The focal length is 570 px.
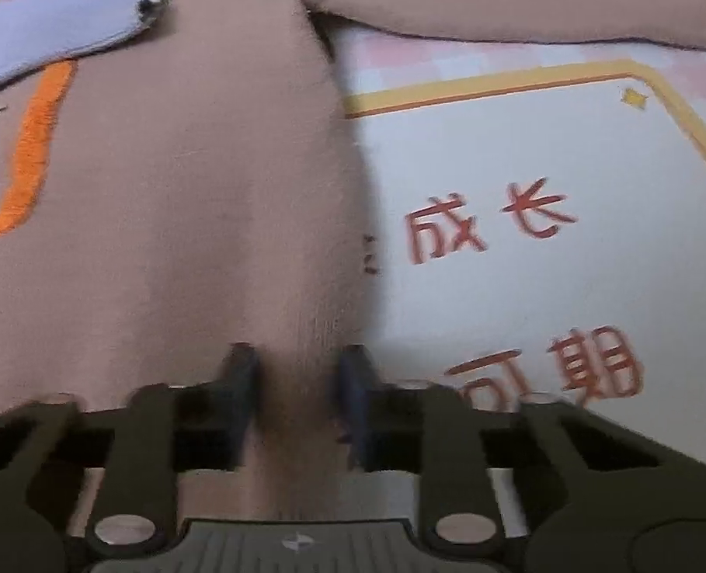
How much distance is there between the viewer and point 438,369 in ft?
0.556

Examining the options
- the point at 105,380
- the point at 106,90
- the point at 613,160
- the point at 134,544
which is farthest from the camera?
the point at 106,90

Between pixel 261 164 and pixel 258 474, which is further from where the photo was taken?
pixel 261 164

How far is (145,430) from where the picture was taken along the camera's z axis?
0.080 metres

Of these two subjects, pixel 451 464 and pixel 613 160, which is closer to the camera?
pixel 451 464

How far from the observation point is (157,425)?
81 millimetres

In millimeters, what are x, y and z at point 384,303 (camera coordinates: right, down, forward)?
(10, 5, 182)

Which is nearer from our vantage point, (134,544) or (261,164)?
(134,544)

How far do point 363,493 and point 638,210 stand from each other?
0.143 metres

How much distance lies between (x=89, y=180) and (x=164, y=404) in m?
0.149

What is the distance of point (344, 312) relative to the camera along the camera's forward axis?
0.567ft

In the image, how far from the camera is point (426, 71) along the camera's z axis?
24.1 cm

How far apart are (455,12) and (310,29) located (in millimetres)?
73

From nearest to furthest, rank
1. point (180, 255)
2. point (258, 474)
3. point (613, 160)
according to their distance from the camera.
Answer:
1. point (258, 474)
2. point (180, 255)
3. point (613, 160)

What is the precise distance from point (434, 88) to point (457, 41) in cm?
3.8

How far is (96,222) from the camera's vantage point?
7.61 inches

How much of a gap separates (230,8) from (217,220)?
0.443 feet

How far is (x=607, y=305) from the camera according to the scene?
17.8 centimetres

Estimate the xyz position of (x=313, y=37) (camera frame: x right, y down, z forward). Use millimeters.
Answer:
(-16, -110, 240)

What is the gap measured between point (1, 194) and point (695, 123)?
0.302 meters

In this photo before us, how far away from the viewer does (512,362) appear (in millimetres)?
169

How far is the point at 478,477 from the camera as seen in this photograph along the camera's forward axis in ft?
0.235

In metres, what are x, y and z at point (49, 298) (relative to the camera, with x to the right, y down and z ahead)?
(-0.102, 0.006, 0.177)
